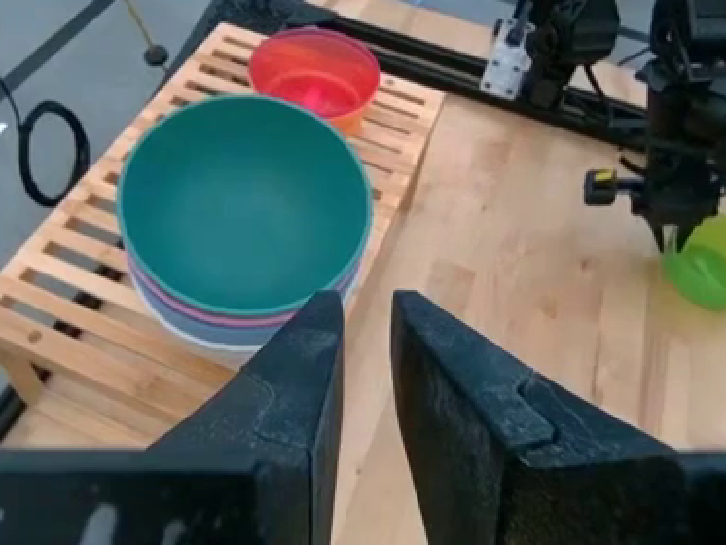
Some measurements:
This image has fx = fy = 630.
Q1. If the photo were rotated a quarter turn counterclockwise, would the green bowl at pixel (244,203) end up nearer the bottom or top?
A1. Bottom

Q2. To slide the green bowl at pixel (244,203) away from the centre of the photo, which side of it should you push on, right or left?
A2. Right

